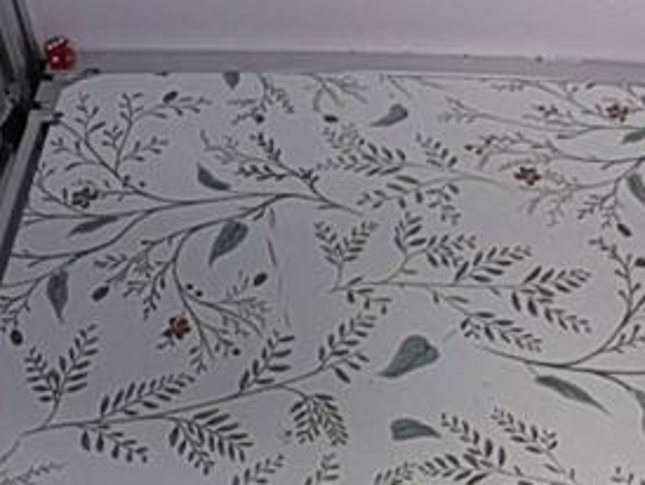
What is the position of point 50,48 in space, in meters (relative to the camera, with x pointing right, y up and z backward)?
(-0.193, 0.138, -0.537)

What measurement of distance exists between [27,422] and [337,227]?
7.63 inches

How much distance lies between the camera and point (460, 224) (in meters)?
0.442

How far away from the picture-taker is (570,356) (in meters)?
0.393

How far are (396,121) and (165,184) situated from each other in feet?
0.481

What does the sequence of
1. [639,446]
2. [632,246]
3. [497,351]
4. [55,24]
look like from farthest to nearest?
[55,24]
[632,246]
[497,351]
[639,446]

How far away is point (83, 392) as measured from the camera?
375 mm

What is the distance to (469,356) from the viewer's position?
393 millimetres

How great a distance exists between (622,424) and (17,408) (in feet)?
0.971

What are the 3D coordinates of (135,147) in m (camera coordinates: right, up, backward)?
(-0.113, 0.057, -0.473)

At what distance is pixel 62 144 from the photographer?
1.554ft

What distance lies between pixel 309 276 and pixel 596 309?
154 mm

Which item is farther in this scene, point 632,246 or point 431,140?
point 431,140

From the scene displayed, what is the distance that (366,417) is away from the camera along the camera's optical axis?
0.372m

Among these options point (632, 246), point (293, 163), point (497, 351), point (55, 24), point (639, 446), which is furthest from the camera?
point (55, 24)

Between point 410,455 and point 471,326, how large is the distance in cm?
7.8

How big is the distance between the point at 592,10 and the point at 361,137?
0.192 meters

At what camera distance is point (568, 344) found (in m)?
0.397

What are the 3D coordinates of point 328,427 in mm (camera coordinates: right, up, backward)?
(3, -86, -369)

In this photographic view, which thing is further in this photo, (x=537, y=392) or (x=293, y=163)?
(x=293, y=163)

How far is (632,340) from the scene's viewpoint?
1.307ft

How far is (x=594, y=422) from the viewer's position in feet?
1.217
